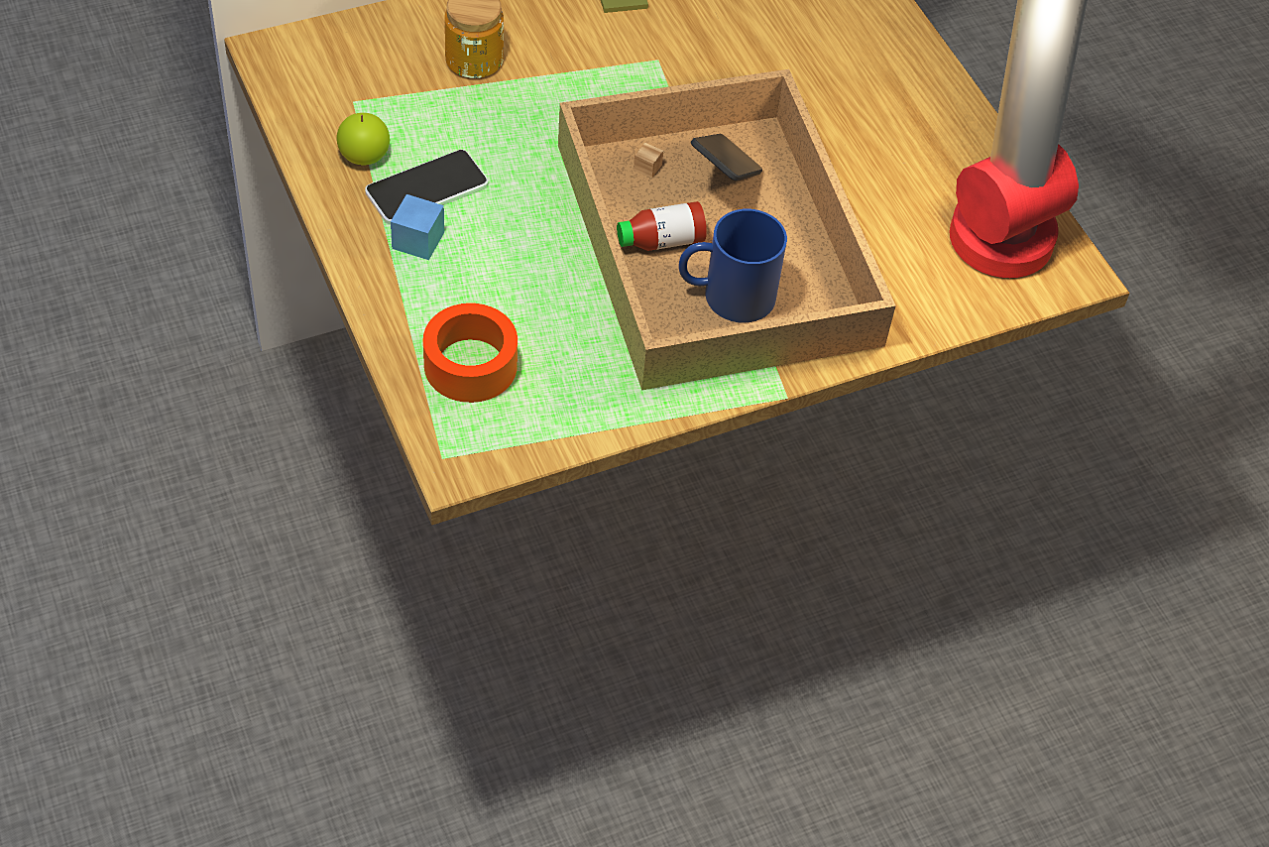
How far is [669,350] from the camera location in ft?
7.249

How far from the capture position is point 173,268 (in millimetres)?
3169

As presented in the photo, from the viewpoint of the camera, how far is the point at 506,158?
246.2 centimetres

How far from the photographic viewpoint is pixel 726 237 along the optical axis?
91.04 inches

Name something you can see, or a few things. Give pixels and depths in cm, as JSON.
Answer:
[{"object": "mug", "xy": [736, 278], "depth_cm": 226.1}, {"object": "bottle", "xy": [664, 227], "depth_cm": 234.6}]

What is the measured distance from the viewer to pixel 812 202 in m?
2.445

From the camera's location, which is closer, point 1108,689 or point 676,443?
point 676,443

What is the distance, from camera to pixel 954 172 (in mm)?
2497

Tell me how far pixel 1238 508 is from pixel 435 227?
140.1 cm

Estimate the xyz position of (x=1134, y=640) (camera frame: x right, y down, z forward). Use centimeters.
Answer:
(73.2, 31.7, 286.3)

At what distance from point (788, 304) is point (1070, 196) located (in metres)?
0.361

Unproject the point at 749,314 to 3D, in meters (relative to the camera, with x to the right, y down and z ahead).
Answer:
(0.135, -0.128, 2.311)

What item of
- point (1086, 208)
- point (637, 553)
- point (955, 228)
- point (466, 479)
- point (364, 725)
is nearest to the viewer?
point (466, 479)

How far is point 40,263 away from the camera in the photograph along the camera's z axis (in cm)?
315.8

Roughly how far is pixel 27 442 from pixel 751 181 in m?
1.217

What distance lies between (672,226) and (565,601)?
0.714m

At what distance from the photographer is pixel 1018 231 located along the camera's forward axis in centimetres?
233.6

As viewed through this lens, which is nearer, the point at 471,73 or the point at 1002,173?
the point at 1002,173
